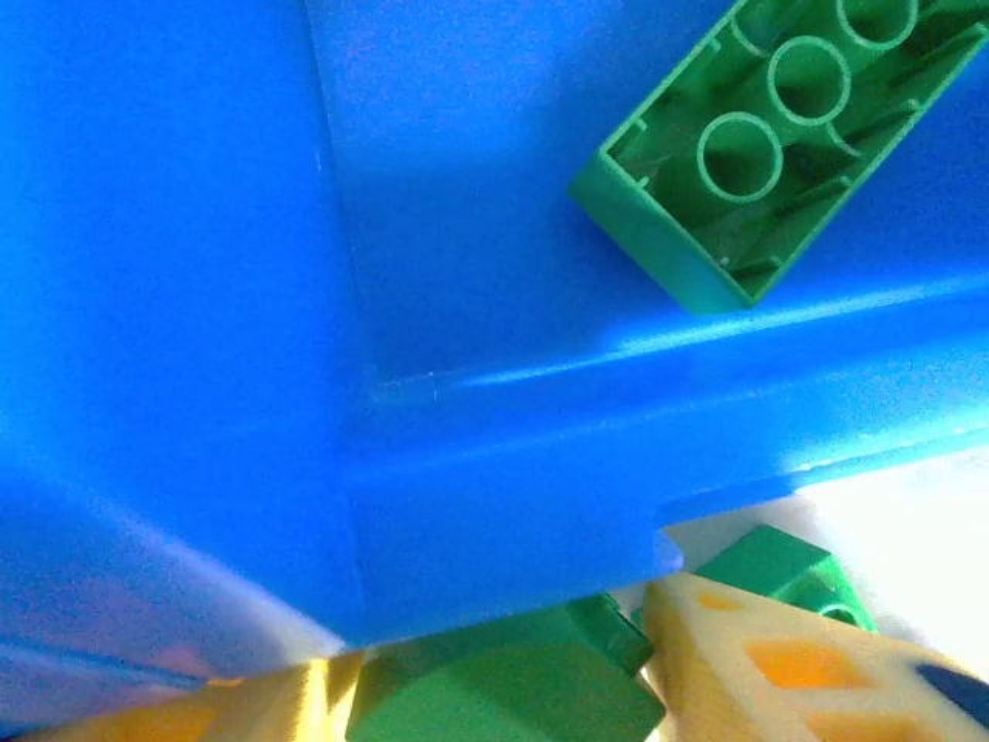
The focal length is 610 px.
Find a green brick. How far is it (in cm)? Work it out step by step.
Location: (544, 676)
Endpoints: (363, 669), (640, 669)
Apparent size = 640 − 363 = 277 px
Physical size ≈ 3.7 cm
Distance from the camera = focal length × physical size / apparent size = 610 × 3.7 / 277 = 8.1 cm
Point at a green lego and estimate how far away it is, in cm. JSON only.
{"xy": [822, 119], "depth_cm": 9.0}
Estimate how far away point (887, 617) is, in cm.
11.7
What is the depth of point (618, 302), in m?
0.107
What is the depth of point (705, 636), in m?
0.069
